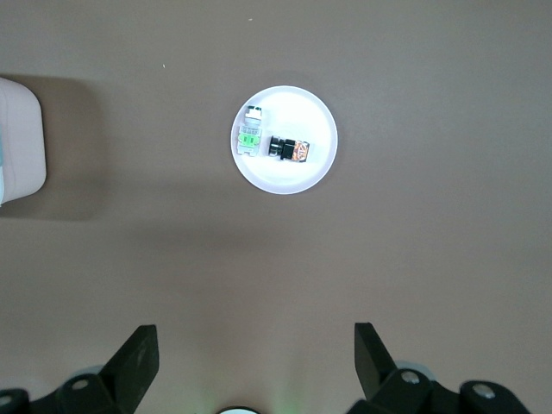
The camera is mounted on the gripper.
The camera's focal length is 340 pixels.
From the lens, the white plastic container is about 0.528 m away.
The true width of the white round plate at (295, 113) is 0.184 m.
